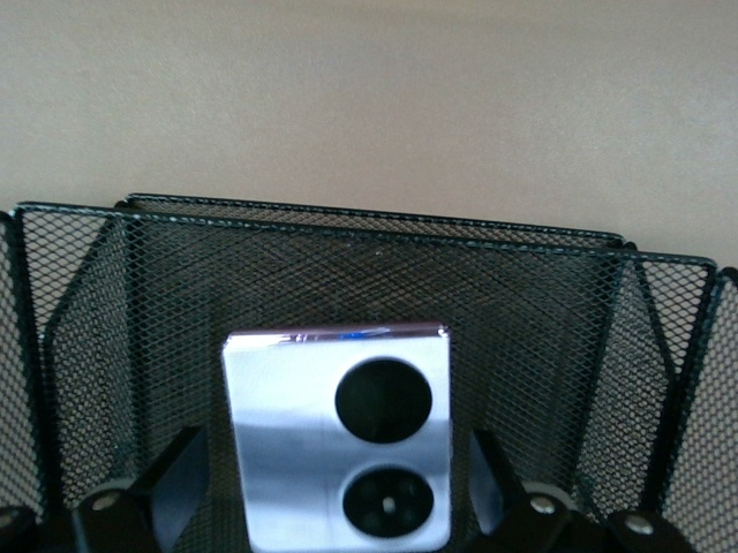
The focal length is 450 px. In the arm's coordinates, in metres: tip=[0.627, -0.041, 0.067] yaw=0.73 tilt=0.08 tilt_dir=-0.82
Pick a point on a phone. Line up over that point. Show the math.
Phone: at (341, 445)
Where the gripper would land: (342, 440)
Offset right in the picture ≈ 0.001 m
Offset up in the picture ≈ 0.014 m
Picture right, in the arm's axes = (cos(yaw), sin(yaw)) = (cos(0.73), sin(0.73)) = (0.745, 0.667)
Picture up, in the arm's axes = (-sin(yaw), cos(yaw)) = (-0.667, 0.745)
Move = offset right × picture right + offset up × picture up = 0.001 × (0.745, 0.667) + 0.014 × (-0.667, 0.745) = (-0.009, 0.011) m
New position = tip + move = (0.627, -0.041) + (-0.009, 0.011) = (0.618, -0.030) m
Length of the move = √((-0.009)² + 0.011²) = 0.014 m
Lined up before the move (within 0.02 m)? 0.014 < 0.02, so yes
